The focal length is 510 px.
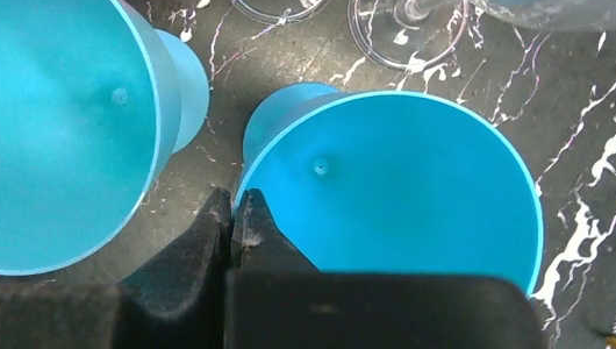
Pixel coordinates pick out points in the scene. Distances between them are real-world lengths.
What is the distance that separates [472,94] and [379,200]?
13.1cm

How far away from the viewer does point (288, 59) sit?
283mm

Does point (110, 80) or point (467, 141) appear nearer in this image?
point (467, 141)

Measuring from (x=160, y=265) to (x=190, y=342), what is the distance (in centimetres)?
3.9

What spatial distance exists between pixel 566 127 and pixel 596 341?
13.5 centimetres

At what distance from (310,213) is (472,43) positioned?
0.508 feet

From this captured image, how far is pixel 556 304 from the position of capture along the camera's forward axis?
12.81 inches

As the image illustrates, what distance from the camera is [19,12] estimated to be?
153mm

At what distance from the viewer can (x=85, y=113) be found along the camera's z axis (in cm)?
20.1

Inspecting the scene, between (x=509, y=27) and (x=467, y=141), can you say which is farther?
(x=509, y=27)

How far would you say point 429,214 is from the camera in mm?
181

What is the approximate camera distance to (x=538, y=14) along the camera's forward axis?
0.132 m

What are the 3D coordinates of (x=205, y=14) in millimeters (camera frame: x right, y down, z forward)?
(-58, -90, 273)

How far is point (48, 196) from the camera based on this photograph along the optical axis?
0.525 feet

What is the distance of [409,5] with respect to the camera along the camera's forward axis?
0.281 meters

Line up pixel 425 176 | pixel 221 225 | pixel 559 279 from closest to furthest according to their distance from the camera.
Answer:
pixel 221 225
pixel 425 176
pixel 559 279

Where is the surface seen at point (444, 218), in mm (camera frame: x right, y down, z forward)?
(46, 14, 176)

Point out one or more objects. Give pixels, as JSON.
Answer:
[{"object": "tilted blue wine glass", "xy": [398, 193]}]
